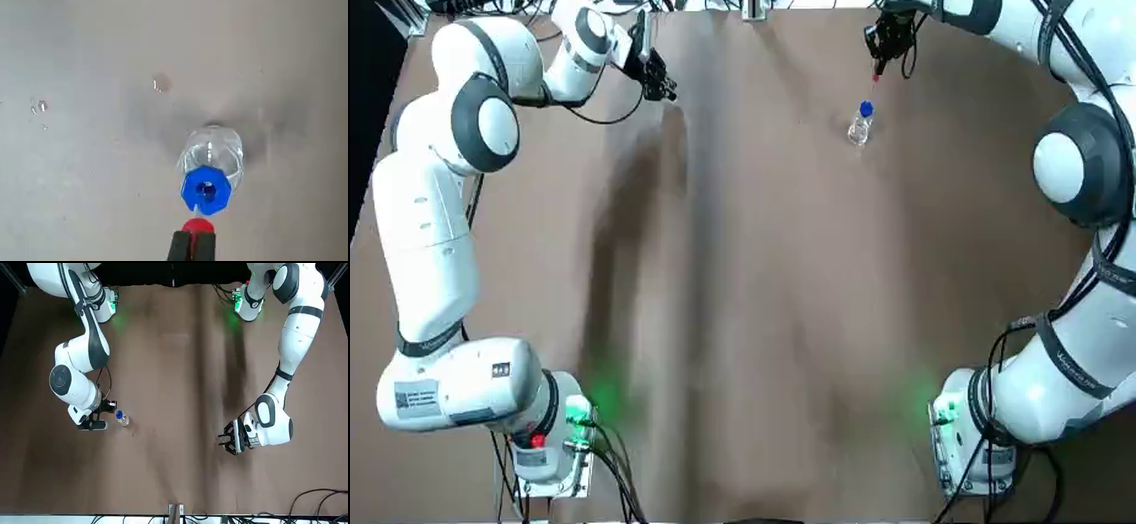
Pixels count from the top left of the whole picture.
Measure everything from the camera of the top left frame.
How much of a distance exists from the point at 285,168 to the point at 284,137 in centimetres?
3.2

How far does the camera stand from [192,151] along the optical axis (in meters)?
0.296

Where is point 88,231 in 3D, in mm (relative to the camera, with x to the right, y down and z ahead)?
(-91, 110, 402)

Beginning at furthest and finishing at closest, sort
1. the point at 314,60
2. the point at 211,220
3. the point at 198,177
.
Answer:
the point at 211,220
the point at 314,60
the point at 198,177

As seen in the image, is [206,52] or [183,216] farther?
[183,216]

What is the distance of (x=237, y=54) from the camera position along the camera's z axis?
0.329 m

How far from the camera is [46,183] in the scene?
1.303 feet

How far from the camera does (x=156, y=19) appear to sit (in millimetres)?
336

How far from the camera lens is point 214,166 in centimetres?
26.4

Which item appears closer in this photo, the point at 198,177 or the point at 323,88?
the point at 198,177

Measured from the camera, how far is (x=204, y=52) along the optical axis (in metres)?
0.334

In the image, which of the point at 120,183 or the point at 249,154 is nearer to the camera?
the point at 249,154

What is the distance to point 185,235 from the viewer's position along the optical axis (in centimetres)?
14.4

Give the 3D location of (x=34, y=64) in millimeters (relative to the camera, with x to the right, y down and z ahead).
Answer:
(-137, -66, 369)

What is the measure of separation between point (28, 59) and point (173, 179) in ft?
0.611

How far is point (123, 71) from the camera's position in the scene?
13.92 inches

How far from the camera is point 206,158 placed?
277 millimetres

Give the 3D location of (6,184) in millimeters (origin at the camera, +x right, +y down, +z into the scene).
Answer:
(-179, 58, 406)

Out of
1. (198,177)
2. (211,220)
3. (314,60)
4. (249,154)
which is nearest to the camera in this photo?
(198,177)

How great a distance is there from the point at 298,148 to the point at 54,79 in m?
0.251

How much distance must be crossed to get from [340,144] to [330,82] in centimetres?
6.1

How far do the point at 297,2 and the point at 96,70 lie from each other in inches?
7.93

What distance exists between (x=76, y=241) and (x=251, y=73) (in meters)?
0.263
